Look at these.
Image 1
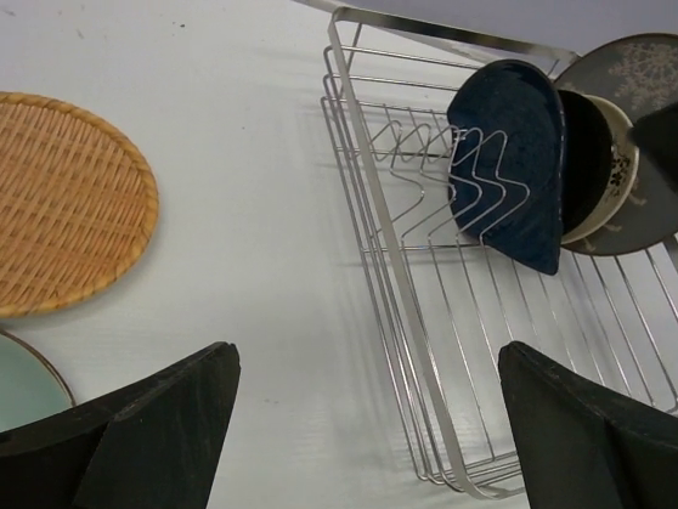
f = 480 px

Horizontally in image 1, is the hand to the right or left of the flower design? left
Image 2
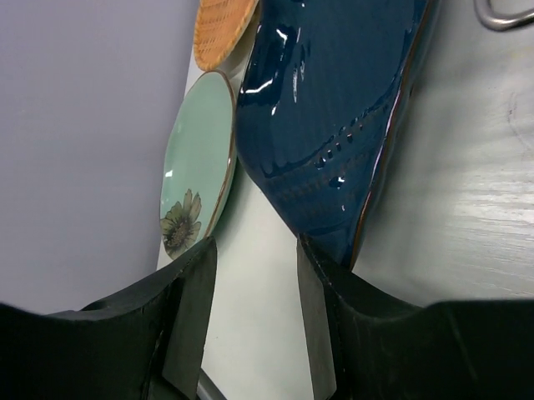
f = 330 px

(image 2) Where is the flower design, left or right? left
